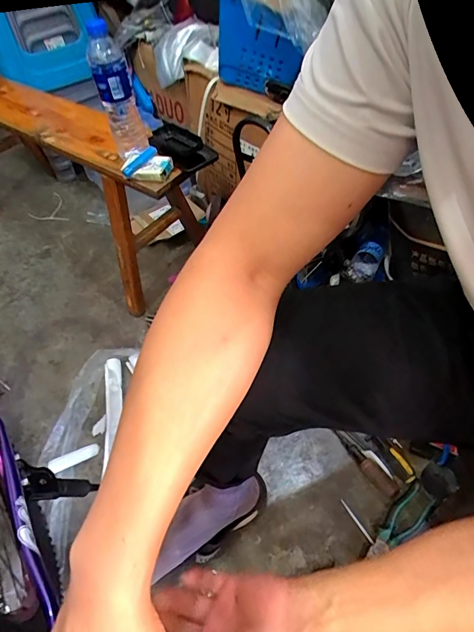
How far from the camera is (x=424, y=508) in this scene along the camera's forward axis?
27.75 inches

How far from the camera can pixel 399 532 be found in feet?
2.262

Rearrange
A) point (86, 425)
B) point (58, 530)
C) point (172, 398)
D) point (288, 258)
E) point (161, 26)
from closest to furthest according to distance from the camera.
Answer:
point (172, 398), point (288, 258), point (58, 530), point (86, 425), point (161, 26)

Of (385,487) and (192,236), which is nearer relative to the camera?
(385,487)

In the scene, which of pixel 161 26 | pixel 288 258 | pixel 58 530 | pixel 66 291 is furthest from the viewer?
pixel 161 26

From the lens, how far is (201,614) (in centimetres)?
36.5

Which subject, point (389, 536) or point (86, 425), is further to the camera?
point (86, 425)

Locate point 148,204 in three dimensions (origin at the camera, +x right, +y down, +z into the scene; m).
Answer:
(-0.283, -0.357, 1.239)

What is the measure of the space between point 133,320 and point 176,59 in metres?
0.778

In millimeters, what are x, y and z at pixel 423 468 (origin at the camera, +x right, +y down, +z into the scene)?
(367, 300, 763)

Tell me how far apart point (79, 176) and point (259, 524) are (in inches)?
53.50

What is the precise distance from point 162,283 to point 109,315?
176 mm

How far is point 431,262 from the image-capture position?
2.413ft

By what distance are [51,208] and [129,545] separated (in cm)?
140.1

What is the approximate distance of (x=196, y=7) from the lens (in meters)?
1.179

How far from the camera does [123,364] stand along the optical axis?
0.954 meters

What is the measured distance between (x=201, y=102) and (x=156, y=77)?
1.174 feet

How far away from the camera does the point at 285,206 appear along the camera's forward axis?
0.272 m

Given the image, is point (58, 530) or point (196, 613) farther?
point (58, 530)

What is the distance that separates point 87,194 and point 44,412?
863 millimetres

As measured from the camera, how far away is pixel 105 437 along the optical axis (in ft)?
2.800

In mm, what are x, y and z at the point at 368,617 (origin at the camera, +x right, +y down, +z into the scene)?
(97, 223, 287)

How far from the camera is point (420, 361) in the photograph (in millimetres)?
380
